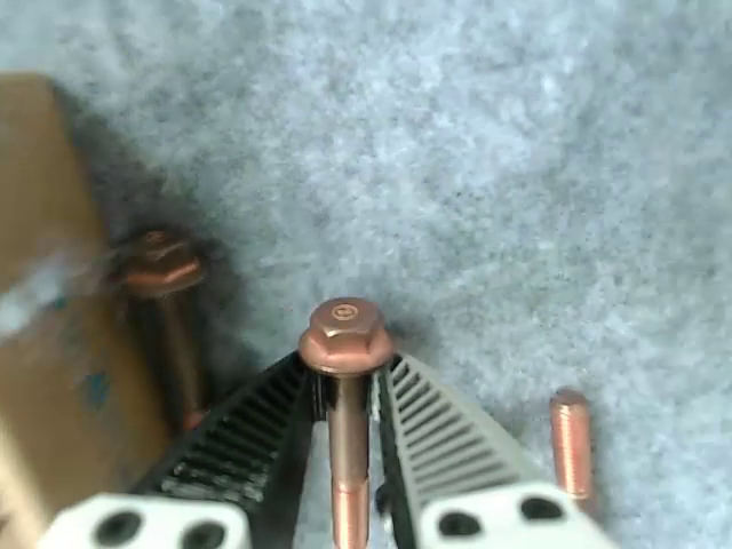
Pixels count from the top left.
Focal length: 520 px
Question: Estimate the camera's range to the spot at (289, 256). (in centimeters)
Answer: 12.3 centimeters.

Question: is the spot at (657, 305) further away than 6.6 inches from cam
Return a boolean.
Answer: False

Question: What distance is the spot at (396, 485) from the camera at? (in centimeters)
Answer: 9.2 centimeters.

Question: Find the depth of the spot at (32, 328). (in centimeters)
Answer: 9.0 centimeters.

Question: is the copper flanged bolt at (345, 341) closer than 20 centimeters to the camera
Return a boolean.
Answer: True

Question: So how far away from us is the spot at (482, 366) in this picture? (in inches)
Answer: 5.4 inches.

